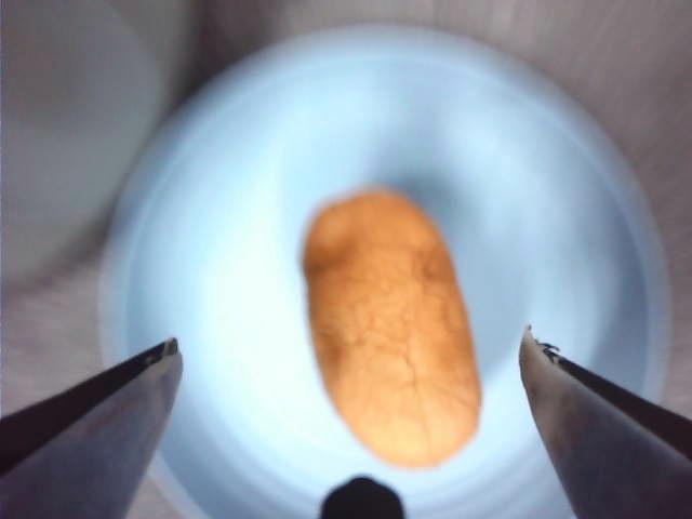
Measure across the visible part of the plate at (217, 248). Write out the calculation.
True span ≈ 19.2 cm
Edges: (384, 28), (384, 481)
Span in the image = 481 - 28 = 453 px
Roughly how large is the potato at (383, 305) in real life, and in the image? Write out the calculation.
True span ≈ 9.2 cm
Edges: (353, 195), (427, 466)
Span in the image = √((427 - 353)² + (466 - 195)²) = 281 px
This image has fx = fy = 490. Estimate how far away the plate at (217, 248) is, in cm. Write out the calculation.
Depth = focal length × true span / span in the image = 490 × 19.2 / 453 = 20.8 cm
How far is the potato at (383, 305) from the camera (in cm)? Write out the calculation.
Depth = focal length × true span / span in the image = 490 × 9.2 / 281 = 16.0 cm
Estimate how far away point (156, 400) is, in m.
0.114
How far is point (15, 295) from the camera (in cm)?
23.1
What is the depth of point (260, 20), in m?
0.214
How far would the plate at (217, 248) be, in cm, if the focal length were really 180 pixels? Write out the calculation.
Depth = focal length × true span / span in the image = 180 × 19.2 / 453 = 7.6 cm
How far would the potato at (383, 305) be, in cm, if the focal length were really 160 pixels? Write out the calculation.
Depth = focal length × true span / span in the image = 160 × 9.2 / 281 = 5.2 cm
